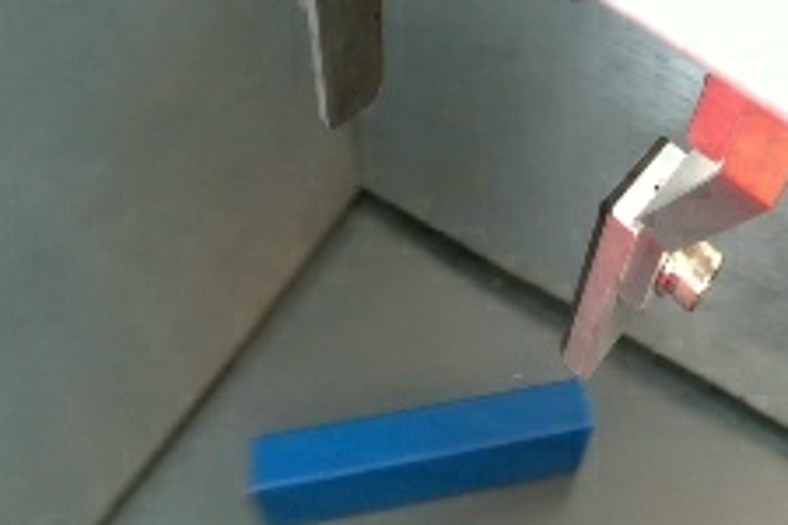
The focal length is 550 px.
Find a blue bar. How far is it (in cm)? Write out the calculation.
Pixel: (422, 456)
Edge pixels: (248, 486), (590, 424)
Span in pixels = sqrt((590 - 248)^2 + (486 - 424)^2) = 348 px
Real span: about 14.8 cm
Distance from the camera = focal length * real span / span in pixels = 550 * 14.8 / 348 = 23.4 cm
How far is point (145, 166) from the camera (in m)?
0.269
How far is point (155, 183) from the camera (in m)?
0.272
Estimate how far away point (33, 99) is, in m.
0.241
